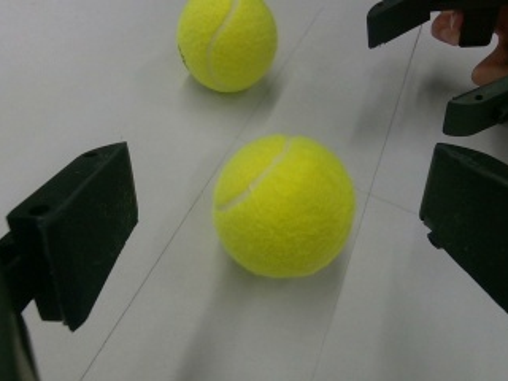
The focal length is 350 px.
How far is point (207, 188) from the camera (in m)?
0.21
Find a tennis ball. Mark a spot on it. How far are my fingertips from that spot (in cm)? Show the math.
Where the fingertips would meet: at (271, 175), depth ≈ 10.8 cm
Tennis ball: at (283, 197), depth ≈ 13.5 cm
Forward = object depth - fingertip depth = 13.5 - 10.8 = 2.7 cm
Right of the fingertips ≈ 0.6 cm
Down from the fingertips ≈ 0.7 cm
Straight-line distance = √(forward² + right² + down²) = √(2.7² + 0.6² + 0.7²) = 2.9 cm
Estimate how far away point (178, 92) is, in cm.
24.8
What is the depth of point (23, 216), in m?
0.07
